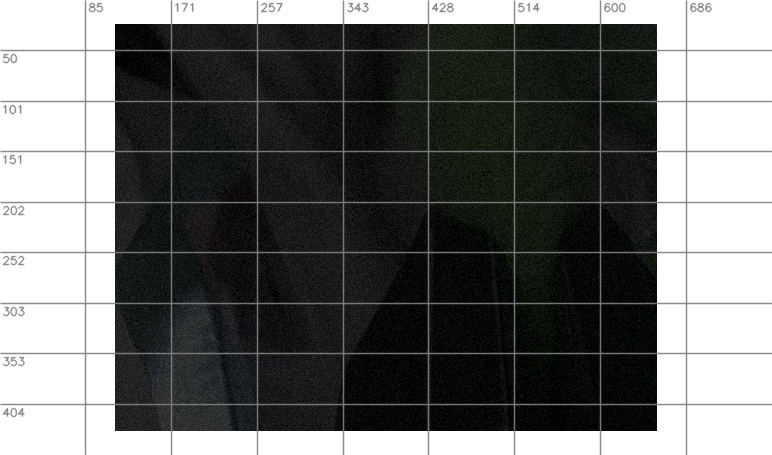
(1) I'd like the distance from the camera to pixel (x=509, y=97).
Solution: 77 millimetres.
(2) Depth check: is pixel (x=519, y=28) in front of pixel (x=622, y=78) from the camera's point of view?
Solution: Yes.
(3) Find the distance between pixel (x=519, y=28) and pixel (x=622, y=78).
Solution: 28 millimetres.
